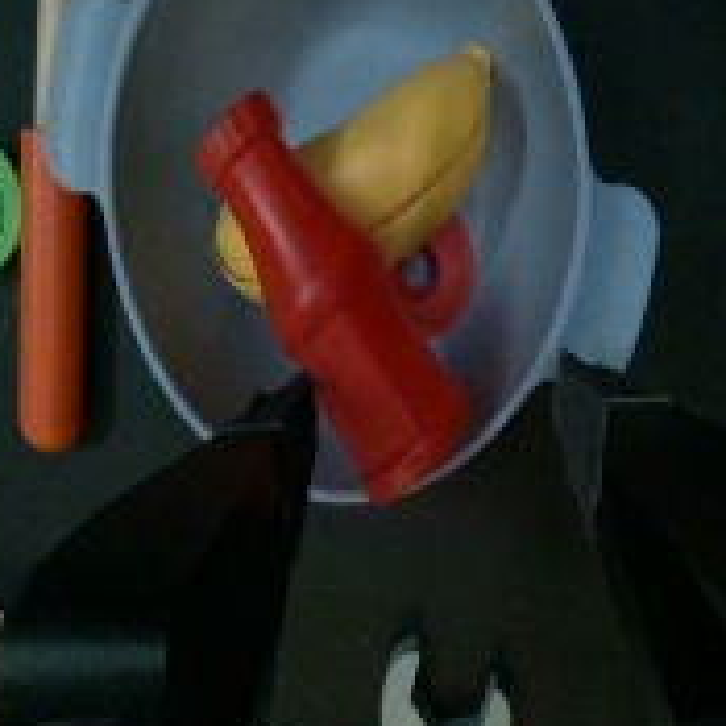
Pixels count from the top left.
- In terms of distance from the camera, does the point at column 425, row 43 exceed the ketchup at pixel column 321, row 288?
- yes
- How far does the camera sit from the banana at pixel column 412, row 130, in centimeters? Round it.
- 16 centimeters
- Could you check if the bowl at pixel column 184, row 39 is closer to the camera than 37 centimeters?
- yes
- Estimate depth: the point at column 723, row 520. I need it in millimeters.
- 80 millimeters
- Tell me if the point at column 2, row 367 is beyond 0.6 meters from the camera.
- no
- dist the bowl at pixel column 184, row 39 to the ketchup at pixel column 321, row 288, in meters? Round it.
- 0.07 meters
